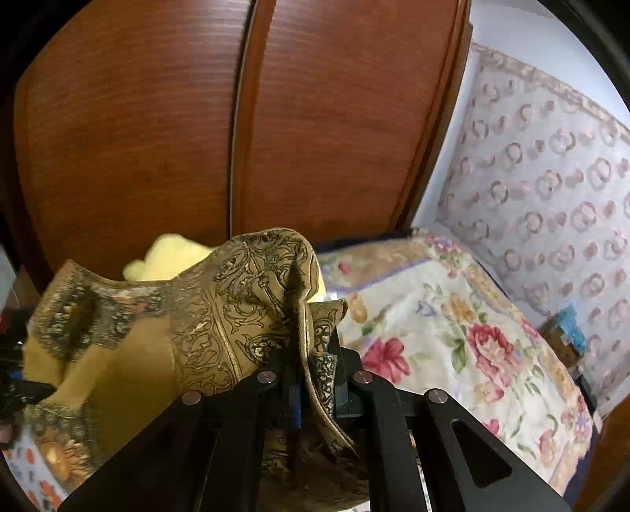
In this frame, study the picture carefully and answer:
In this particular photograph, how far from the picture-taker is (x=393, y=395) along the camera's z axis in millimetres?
64

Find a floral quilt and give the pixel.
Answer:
(453, 335)

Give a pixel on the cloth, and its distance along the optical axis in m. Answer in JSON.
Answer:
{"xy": [221, 315], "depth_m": 0.116}

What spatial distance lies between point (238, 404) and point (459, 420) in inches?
2.56

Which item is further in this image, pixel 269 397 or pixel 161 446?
pixel 269 397

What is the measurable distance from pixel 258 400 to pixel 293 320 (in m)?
0.048

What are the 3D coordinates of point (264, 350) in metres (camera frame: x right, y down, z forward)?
(-0.021, 0.035, 0.101)

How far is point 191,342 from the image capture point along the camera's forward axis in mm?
108

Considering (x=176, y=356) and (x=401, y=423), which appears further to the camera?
(x=176, y=356)

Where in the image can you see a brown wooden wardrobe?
[197,118]

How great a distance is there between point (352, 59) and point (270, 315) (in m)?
0.426

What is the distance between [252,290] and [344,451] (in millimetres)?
86

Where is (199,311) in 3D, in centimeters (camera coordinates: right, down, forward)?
(-6.2, 2.3, 12.1)

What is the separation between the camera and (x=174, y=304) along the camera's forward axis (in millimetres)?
131

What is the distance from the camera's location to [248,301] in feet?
0.391

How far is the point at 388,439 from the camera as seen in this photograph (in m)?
0.048

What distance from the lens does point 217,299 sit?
0.124 m

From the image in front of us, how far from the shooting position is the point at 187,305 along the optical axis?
5.00 inches

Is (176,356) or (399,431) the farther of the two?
(176,356)

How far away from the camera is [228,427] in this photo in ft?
0.168
